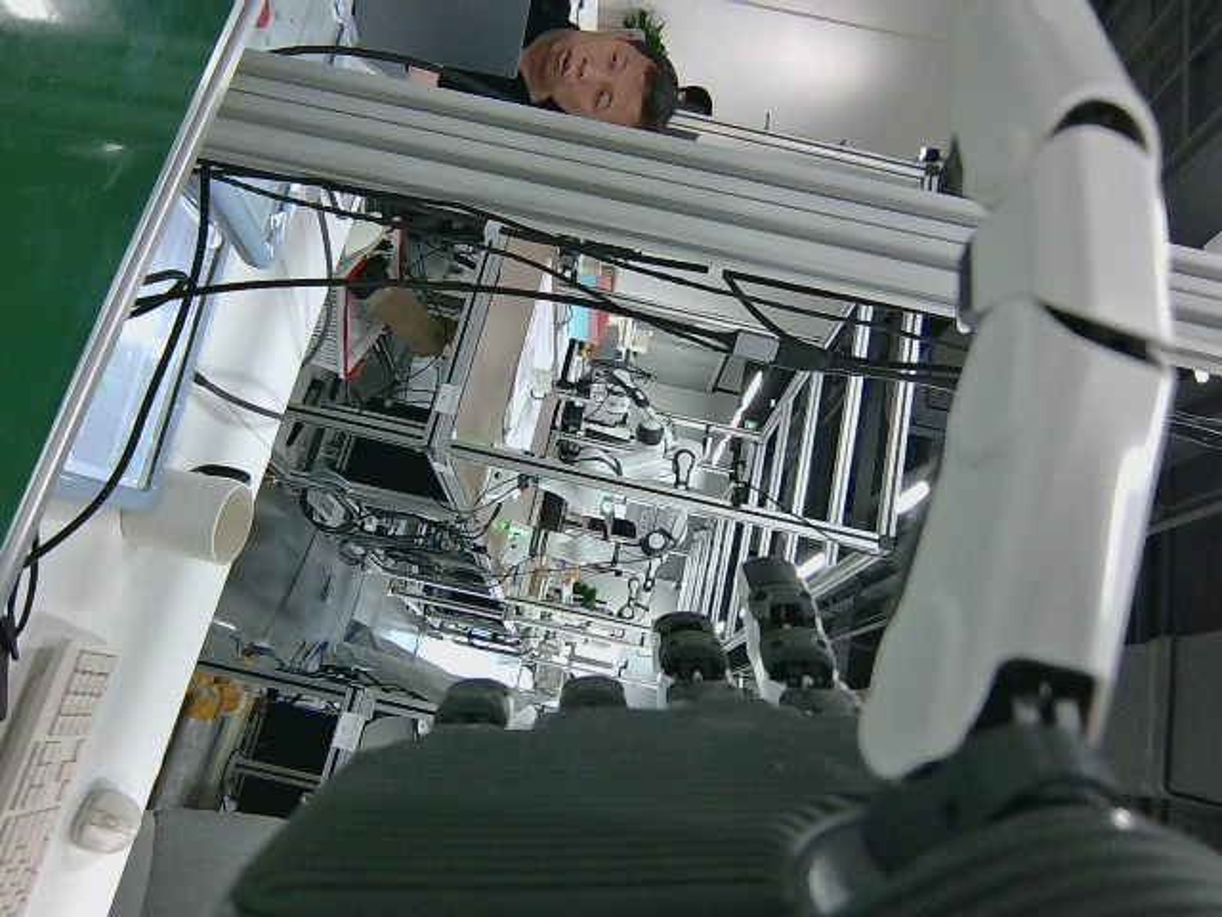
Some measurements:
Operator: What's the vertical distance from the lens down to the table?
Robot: 163 millimetres
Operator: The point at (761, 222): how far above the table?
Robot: 245 millimetres
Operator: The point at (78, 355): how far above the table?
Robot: 0 millimetres
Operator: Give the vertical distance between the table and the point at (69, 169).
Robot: 0 millimetres
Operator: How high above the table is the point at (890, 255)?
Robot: 319 millimetres
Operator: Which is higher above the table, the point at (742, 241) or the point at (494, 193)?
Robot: The point at (742, 241)
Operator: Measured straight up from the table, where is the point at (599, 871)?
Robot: 176 millimetres
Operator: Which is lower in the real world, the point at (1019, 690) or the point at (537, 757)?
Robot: The point at (537, 757)
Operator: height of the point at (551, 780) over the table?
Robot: 170 millimetres
